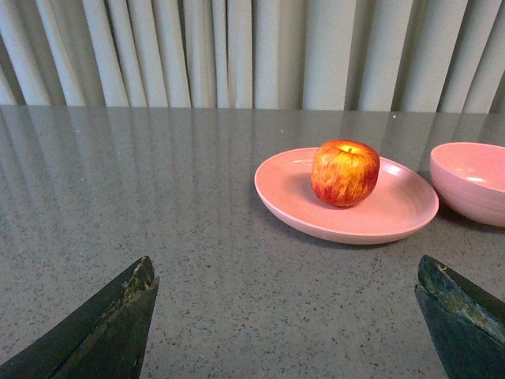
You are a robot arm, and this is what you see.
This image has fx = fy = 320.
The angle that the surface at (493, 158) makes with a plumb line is 7°.
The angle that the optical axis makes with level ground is 29°.
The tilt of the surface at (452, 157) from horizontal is 69°.
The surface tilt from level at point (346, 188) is 85°.
